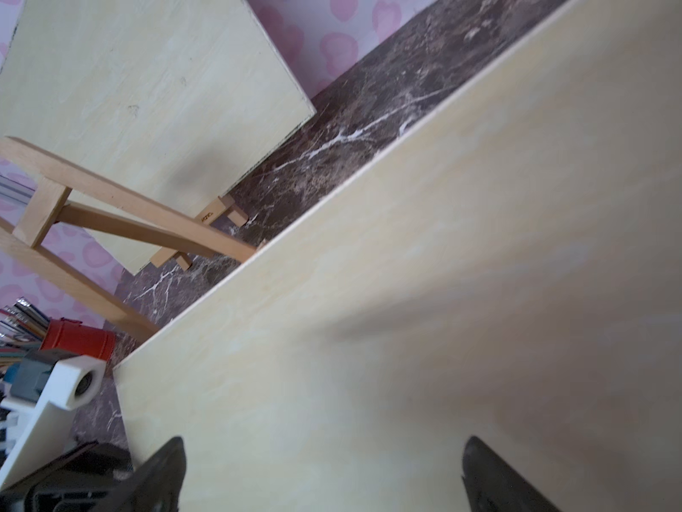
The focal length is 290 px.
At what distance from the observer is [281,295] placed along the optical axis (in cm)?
16.6

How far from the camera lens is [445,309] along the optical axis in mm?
134

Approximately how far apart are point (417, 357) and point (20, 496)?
0.268 m

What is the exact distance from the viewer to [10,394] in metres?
0.196

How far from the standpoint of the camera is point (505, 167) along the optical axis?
0.409 feet

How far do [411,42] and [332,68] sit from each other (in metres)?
0.147

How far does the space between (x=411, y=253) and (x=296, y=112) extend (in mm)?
274

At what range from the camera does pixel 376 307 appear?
0.476ft

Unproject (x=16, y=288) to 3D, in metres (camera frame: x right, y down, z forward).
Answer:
(-0.758, 0.071, 0.613)

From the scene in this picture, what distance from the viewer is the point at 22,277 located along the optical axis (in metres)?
0.625

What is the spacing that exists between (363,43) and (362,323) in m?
0.439

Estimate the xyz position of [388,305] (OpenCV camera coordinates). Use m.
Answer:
(0.023, 0.023, 0.143)

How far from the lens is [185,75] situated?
0.337 m

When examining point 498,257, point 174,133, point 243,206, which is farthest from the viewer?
point 243,206

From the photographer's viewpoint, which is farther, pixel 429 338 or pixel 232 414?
pixel 232 414

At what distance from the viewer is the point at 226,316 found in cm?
18.3

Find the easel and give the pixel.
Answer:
(101,208)

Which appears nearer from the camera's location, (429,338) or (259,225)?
(429,338)
